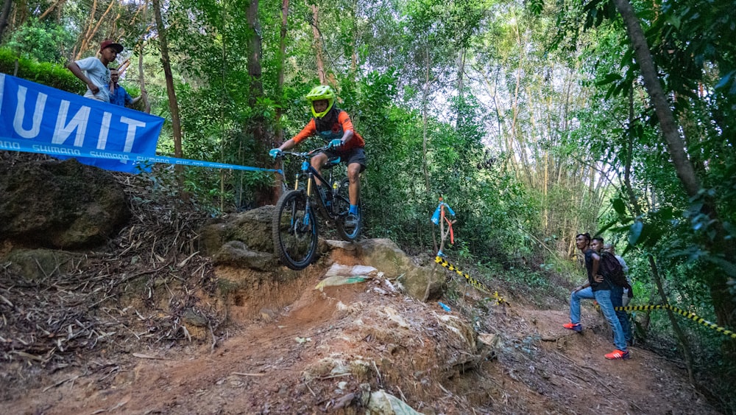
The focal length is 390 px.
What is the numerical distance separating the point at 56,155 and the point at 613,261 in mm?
7886

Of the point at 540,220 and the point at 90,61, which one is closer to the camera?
the point at 90,61

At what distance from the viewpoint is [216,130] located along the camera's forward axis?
5305 mm

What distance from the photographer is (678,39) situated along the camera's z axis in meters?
2.59

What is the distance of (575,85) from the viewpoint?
1719 cm

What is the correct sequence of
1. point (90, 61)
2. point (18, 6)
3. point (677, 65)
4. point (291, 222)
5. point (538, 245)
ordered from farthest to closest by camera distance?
point (538, 245) → point (18, 6) → point (90, 61) → point (291, 222) → point (677, 65)

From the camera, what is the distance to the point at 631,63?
2.53 meters

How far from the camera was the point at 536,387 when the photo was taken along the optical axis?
4242 millimetres

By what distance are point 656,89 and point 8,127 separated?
5.01 metres

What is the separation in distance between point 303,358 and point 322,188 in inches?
88.4

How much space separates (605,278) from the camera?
625 centimetres

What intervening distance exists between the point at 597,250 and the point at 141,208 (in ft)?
22.7

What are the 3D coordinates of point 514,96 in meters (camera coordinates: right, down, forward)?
(6.66, -5.01, 17.48)

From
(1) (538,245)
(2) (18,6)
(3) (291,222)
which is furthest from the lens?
(1) (538,245)

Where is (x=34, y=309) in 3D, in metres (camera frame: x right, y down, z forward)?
(-2.51, 0.77, 2.90)

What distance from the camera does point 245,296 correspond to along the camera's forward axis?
394 cm

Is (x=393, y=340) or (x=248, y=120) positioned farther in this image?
(x=248, y=120)

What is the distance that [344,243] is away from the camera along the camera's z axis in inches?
201

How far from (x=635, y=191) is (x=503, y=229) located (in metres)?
3.50

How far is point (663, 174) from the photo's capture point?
539 centimetres

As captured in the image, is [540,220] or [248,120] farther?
[540,220]

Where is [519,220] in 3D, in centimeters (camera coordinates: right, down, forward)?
(467, 39, 1189)

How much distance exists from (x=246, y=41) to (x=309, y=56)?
765cm
